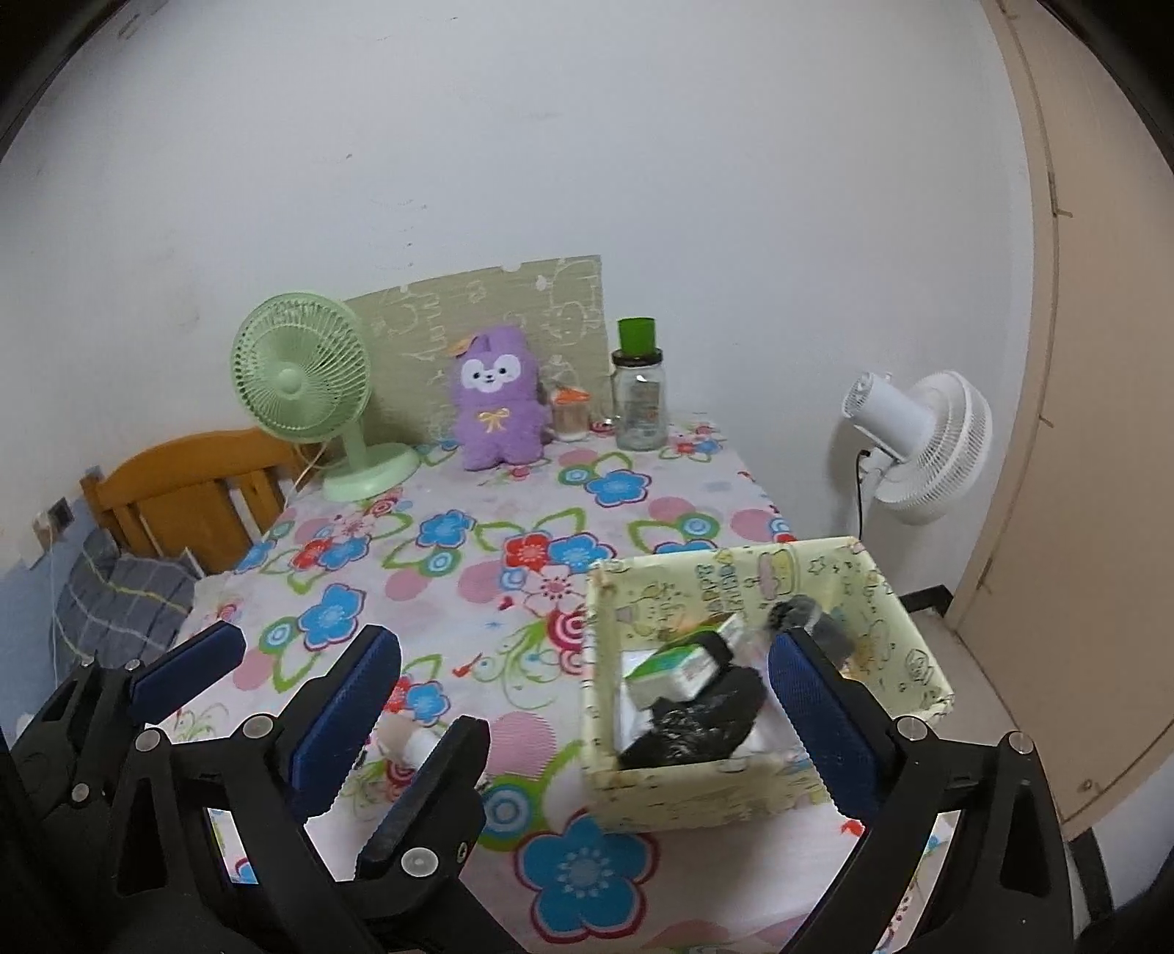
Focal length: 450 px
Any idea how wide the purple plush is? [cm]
12.4
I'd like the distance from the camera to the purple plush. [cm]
62.2
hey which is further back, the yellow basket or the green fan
green fan
